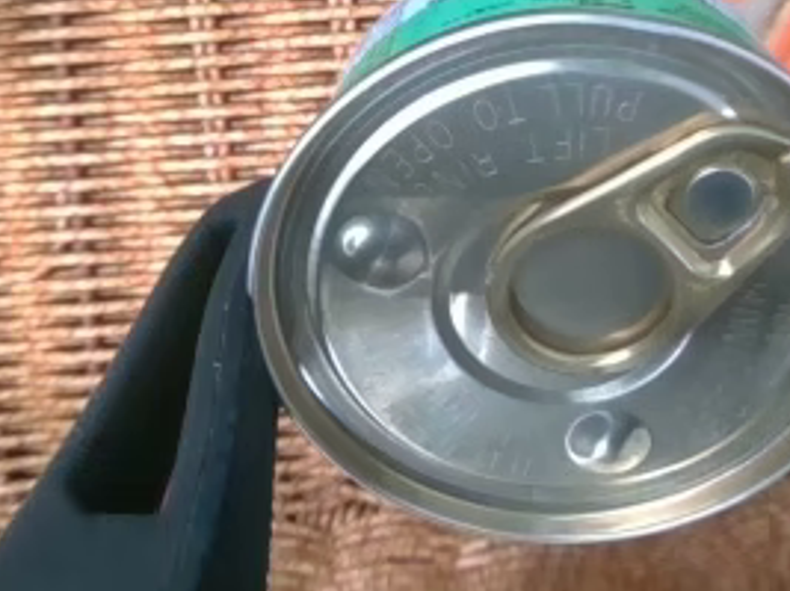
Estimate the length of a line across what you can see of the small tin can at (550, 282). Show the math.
Real span ~ 6.6 cm
Edges: (355, 478), (772, 62)
Span in pixels = sqrt((772 - 355)**2 + (478 - 62)**2) = 589 px
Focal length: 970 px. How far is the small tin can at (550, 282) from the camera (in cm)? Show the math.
Depth = focal length * real span / span in pixels = 970 * 6.6 / 589 = 10.9 cm
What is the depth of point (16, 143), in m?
0.20
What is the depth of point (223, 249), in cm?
11.8
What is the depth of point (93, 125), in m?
0.20
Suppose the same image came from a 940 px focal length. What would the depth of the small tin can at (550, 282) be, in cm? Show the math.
Depth = focal length * real span / span in pixels = 940 * 6.6 / 589 = 10.5 cm
